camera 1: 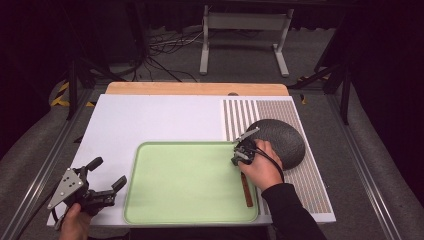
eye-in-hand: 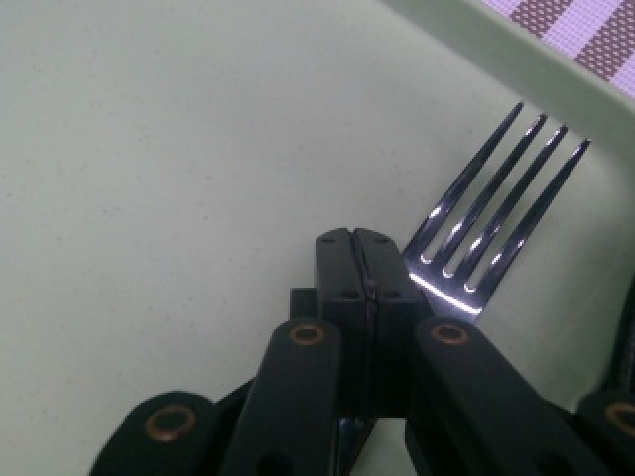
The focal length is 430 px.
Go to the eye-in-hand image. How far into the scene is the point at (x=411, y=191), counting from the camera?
11.8 cm
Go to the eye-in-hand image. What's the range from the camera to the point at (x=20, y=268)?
12.1 cm
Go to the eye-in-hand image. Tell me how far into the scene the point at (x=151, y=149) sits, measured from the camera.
12.6 cm
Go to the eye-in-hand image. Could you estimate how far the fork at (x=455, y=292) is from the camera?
10.0 cm
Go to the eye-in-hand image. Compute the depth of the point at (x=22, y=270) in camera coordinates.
12.1 cm
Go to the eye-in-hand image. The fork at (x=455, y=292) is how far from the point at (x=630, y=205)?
5.3 cm
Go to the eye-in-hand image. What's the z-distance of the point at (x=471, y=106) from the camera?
12.1 cm
